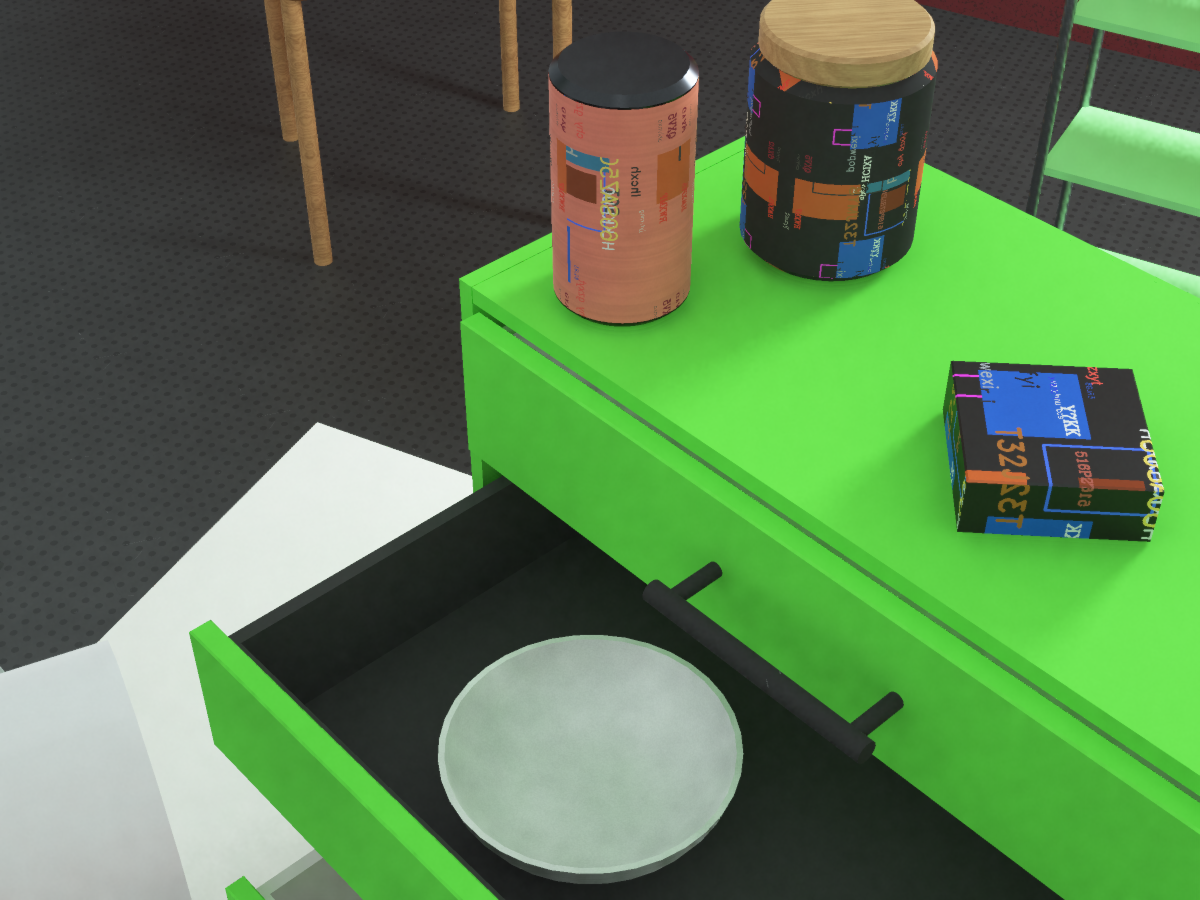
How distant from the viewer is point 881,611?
68.2cm

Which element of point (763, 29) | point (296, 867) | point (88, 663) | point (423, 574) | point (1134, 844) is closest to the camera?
point (88, 663)

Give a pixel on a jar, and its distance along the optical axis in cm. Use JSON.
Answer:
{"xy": [836, 134], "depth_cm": 77.6}

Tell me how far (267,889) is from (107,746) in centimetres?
49.6

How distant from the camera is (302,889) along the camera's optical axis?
95.7 centimetres

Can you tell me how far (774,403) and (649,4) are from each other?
2633 mm

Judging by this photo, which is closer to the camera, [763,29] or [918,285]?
[763,29]

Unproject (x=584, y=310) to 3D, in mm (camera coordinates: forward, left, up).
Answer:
(802, 7, 65)

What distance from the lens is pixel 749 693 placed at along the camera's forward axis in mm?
882

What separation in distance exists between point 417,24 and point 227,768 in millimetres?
2326

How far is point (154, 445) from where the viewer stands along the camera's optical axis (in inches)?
89.74

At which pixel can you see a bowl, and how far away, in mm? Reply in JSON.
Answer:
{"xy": [590, 758], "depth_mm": 845}

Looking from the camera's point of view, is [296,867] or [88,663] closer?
[88,663]

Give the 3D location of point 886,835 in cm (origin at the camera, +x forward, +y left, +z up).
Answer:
(81.4, -13.6, -18.3)

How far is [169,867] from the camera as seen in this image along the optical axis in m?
0.472

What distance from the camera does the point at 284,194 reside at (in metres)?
2.752

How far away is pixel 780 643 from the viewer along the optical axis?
29.37 inches

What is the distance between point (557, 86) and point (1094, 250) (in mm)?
295

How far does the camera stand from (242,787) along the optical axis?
3.578ft
